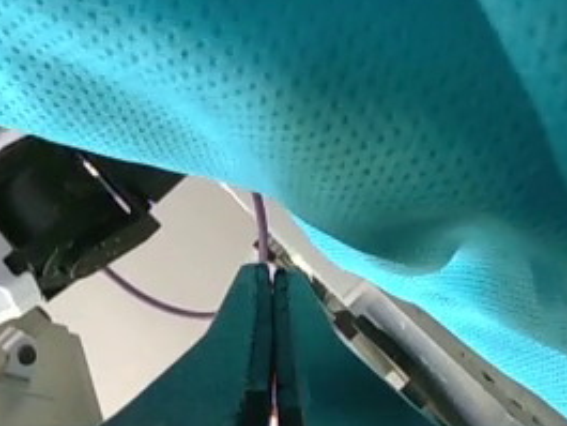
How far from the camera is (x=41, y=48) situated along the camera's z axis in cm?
10.5

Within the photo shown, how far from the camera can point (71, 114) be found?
0.120 meters

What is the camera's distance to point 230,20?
0.324ft

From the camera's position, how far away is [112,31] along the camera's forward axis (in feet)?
0.329

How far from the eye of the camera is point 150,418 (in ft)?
0.266

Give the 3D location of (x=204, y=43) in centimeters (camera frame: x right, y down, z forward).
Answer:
(-1.0, -2.0, 10.0)

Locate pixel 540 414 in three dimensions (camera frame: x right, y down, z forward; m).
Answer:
(0.118, 0.092, 0.388)

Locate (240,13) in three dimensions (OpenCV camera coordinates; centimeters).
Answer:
(-0.5, -2.4, 9.8)

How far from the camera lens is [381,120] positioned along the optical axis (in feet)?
0.338

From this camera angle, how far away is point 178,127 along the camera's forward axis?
0.114 m

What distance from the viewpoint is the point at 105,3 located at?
0.319ft

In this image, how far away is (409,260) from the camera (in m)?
0.114
